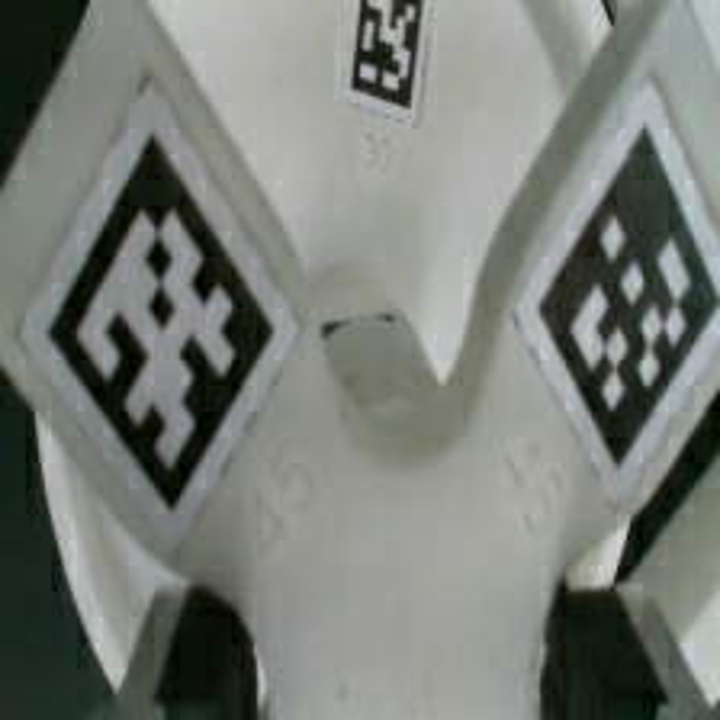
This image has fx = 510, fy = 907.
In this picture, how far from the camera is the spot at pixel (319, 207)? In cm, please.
17.8
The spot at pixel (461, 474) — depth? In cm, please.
7.3
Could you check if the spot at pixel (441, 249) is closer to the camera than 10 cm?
Nope
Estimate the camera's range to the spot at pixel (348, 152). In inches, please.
6.9
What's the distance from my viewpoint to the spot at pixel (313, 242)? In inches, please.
7.1
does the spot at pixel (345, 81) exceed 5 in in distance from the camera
Yep
